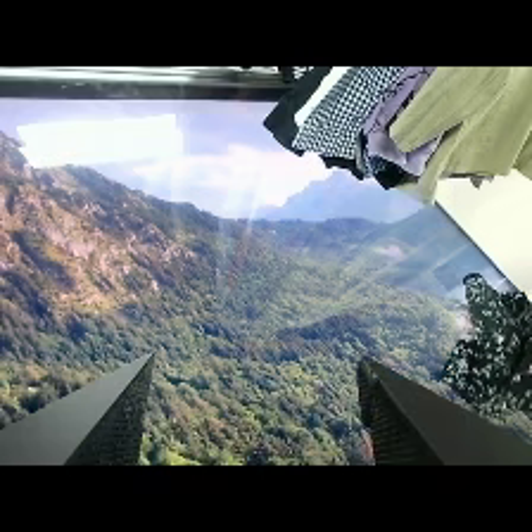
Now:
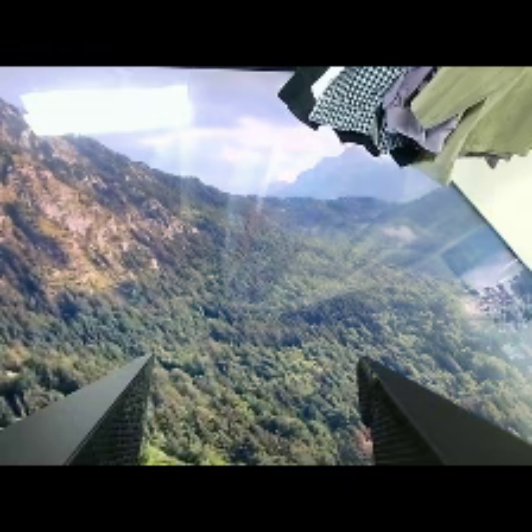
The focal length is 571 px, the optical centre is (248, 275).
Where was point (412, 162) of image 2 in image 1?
[395, 185]
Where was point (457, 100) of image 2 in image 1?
[433, 125]
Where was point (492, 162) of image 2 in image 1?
[477, 182]
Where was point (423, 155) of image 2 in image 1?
[407, 178]
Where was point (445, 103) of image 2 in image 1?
[426, 127]
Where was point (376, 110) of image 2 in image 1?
[358, 136]
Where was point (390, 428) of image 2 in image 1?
on the gripper
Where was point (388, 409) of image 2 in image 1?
on the gripper
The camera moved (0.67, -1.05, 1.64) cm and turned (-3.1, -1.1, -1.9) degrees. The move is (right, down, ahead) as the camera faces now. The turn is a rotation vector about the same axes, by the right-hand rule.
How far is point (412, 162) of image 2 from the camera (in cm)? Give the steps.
In image 1: (395, 185)
Lens distortion: small
Corrected for the turn = (395, 185) rotated by (3.1, 1.1, 1.9) degrees = (412, 158)
Disparity in y = 158 - 162 = -4 px, too small to triangulate
Depth by eye: about 85.6 cm
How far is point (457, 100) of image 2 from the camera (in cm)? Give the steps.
In image 1: (433, 125)
Lens distortion: small
Corrected for the turn = (433, 125) rotated by (3.1, 1.1, 1.9) degrees = (454, 97)
Disparity in x = 454 - 457 = -3 px, too small to triangulate
Depth by eye: about 75.9 cm
